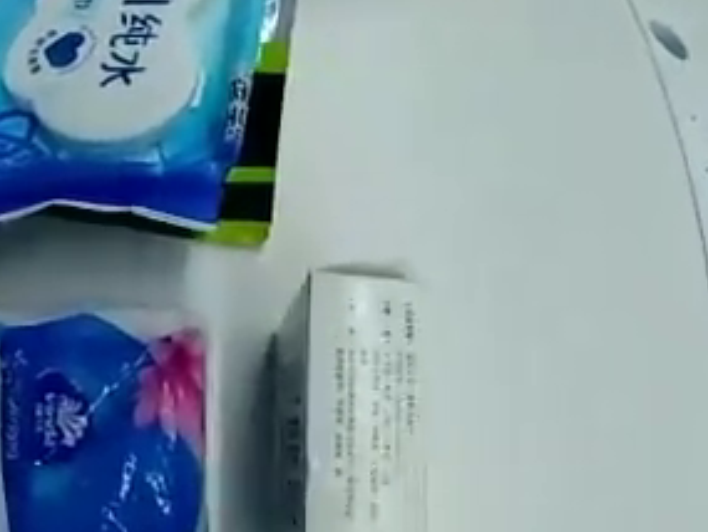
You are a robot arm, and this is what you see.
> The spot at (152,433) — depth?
roughly 111 millimeters
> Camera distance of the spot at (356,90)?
roughly 217 millimeters
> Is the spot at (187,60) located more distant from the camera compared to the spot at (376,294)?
yes
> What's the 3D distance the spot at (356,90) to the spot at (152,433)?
roughly 162 millimeters
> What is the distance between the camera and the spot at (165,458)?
roughly 111 millimeters
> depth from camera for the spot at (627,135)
roughly 265 millimeters
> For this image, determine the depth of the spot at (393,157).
roughly 210 millimeters
